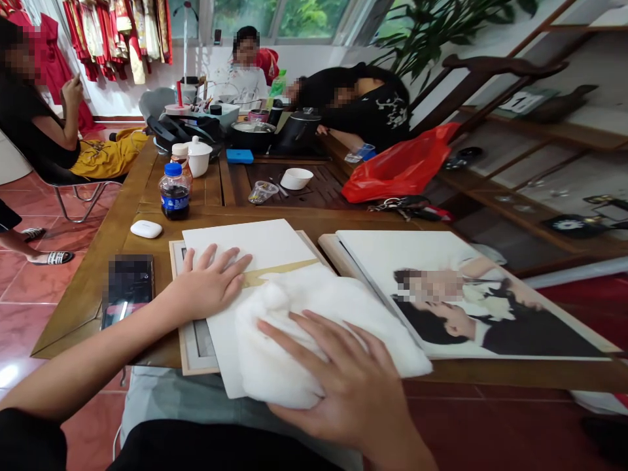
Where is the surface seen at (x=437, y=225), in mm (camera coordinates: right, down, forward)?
(262, -29, 767)

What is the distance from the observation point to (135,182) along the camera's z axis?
1.466ft

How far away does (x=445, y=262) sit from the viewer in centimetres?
52.9

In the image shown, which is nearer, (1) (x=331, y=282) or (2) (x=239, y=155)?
(1) (x=331, y=282)

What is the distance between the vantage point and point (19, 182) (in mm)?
961

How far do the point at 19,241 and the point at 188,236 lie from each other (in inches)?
48.04

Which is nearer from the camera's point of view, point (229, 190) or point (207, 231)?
point (207, 231)

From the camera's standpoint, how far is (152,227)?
0.335 m

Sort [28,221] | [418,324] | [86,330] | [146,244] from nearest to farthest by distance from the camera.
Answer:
[86,330] → [146,244] → [418,324] → [28,221]

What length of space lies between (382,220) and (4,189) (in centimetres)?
282.5

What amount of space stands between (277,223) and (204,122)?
61.9 centimetres

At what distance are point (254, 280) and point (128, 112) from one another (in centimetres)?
382.3

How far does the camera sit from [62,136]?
52.5 centimetres

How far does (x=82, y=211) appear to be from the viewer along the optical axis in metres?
1.044

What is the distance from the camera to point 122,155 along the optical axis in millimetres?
768

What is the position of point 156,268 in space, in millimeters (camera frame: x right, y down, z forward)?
(-243, 79, 299)

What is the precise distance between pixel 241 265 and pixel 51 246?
4.534 feet

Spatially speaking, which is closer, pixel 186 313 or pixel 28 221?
pixel 186 313

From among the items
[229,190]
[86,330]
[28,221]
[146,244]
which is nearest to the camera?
[86,330]

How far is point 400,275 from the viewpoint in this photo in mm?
463

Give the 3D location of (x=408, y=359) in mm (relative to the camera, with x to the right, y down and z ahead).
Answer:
(87, 173, 306)

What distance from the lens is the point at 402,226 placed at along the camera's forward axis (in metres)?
0.684

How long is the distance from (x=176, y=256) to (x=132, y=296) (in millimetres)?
111
